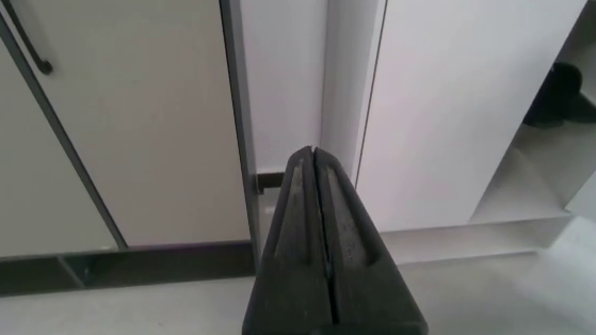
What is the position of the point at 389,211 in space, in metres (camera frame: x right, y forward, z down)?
(0.172, 0.659, 0.083)

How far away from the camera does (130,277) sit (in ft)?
2.33

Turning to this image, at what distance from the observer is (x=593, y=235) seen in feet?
2.85

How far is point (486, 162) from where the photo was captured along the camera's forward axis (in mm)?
603

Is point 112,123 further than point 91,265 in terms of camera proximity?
No

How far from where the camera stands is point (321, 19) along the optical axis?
687mm

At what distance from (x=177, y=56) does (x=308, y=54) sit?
0.36 metres

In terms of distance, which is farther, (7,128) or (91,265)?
(91,265)

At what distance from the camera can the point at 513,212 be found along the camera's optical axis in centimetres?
72.9

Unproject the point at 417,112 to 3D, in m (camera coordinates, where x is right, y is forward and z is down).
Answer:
(0.176, 0.521, -0.081)

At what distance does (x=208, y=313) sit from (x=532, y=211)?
0.70m

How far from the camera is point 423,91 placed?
50.0 cm

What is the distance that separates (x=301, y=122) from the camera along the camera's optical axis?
830 millimetres

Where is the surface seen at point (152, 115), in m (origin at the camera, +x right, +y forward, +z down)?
(-0.198, 0.470, -0.071)

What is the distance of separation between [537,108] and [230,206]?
567mm

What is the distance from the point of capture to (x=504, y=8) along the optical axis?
0.45 meters

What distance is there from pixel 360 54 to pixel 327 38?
221 millimetres

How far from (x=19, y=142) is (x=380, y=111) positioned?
51.1cm

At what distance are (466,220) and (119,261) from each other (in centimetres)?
72.2

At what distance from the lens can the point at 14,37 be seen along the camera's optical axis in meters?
0.39

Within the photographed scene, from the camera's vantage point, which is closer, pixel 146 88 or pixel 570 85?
pixel 146 88
